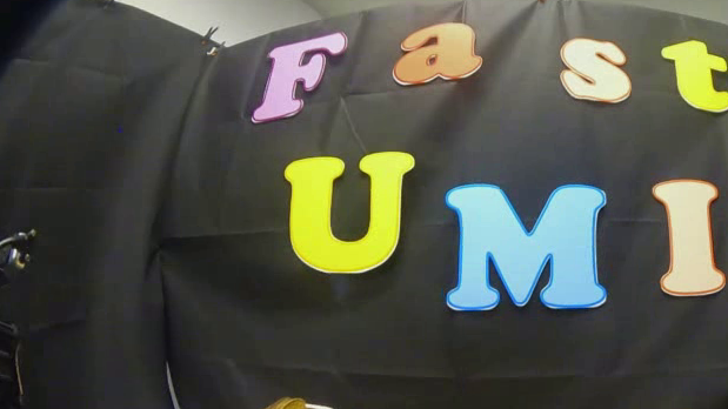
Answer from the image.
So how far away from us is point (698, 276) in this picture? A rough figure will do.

0.58 metres

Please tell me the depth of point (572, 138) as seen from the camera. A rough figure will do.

0.79 metres

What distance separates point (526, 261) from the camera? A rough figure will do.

0.75 metres

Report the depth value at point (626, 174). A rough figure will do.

0.71 metres

